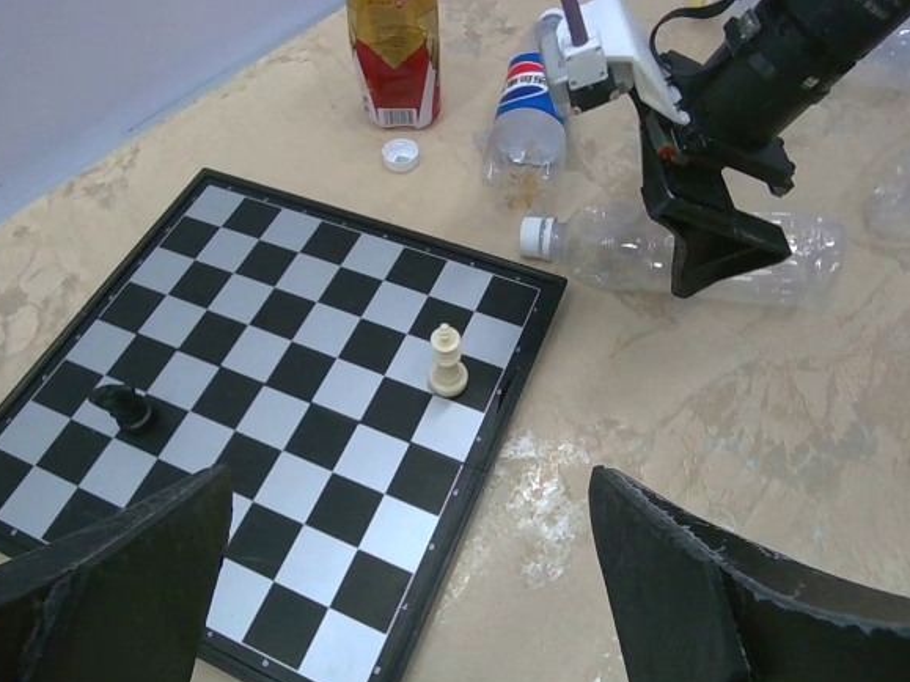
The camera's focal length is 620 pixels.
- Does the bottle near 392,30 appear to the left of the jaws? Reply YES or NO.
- YES
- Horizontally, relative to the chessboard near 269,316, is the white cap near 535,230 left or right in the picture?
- right
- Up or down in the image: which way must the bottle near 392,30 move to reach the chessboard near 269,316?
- down
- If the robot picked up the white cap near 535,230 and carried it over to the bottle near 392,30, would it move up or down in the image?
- up
